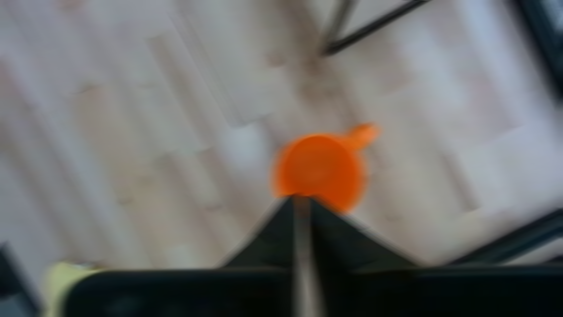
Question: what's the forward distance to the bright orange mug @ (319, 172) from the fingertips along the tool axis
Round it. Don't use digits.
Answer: Twenty-three centimetres.

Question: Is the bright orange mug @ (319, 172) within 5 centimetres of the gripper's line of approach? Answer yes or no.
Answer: No.

